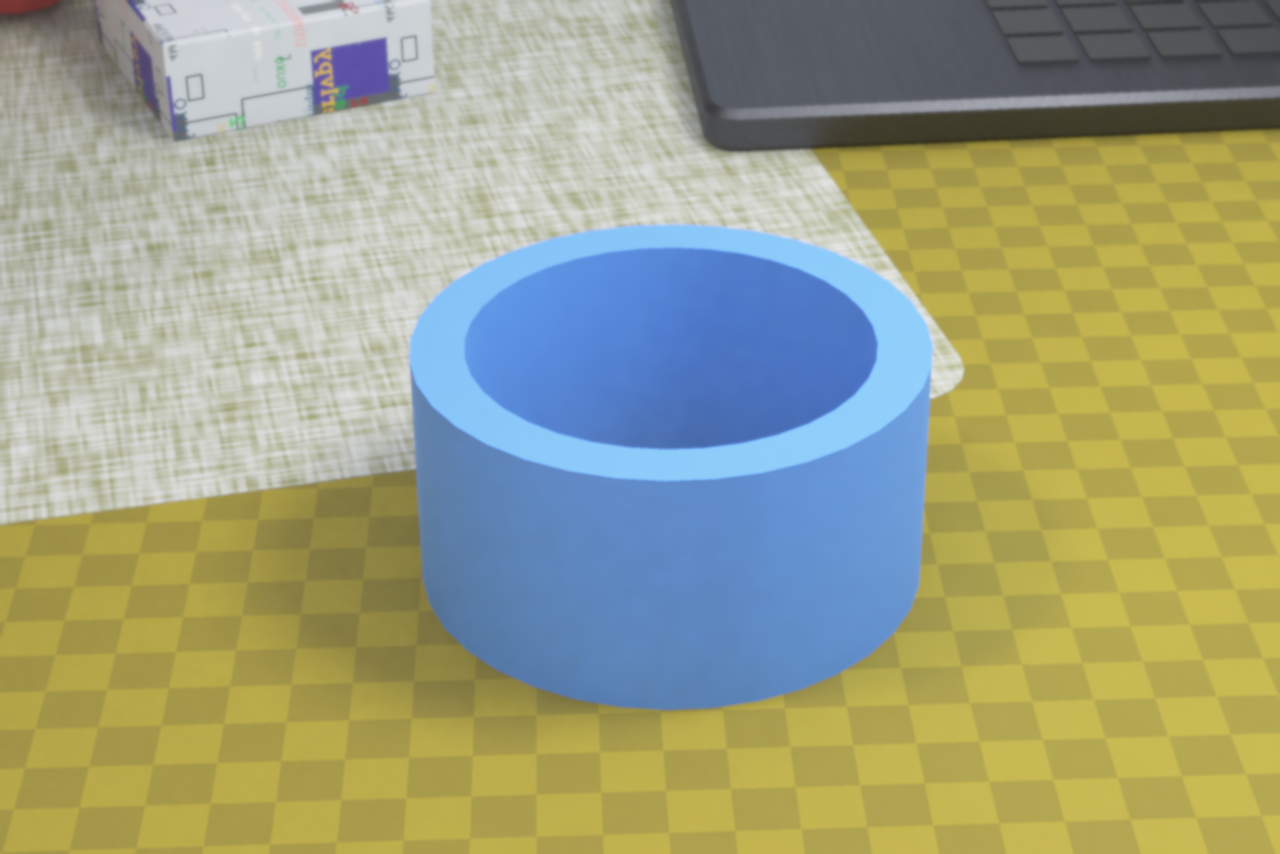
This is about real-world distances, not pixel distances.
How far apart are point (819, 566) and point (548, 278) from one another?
8.8 centimetres

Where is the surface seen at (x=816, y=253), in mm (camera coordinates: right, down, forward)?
(34, -34, 504)

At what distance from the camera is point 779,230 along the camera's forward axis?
61.9cm

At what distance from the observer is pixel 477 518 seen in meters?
0.454

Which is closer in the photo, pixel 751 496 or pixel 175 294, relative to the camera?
pixel 751 496

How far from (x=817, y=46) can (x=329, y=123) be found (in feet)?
0.428

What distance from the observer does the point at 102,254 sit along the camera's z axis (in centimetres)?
61.1

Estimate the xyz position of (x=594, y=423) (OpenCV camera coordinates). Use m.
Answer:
(-0.009, -0.001, 0.524)

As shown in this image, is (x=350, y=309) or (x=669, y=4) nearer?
(x=350, y=309)

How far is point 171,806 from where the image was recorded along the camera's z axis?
1.431 feet

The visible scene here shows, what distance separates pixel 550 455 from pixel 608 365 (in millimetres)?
80

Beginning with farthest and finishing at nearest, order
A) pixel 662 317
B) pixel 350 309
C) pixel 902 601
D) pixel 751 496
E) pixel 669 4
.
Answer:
pixel 669 4 > pixel 350 309 > pixel 662 317 > pixel 902 601 > pixel 751 496

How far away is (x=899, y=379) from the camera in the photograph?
461 mm

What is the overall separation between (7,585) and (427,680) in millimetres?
88

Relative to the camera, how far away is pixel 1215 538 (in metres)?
0.504

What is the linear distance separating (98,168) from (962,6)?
238 mm

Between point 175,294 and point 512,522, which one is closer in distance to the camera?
point 512,522

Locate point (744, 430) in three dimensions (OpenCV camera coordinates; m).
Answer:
(0.021, 0.001, 0.524)

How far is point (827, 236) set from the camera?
61.6cm

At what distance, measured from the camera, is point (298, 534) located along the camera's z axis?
0.508 meters

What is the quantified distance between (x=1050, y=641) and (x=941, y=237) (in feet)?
0.540

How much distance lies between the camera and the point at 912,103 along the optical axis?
65.4 cm

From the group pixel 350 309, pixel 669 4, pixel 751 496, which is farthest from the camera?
pixel 669 4
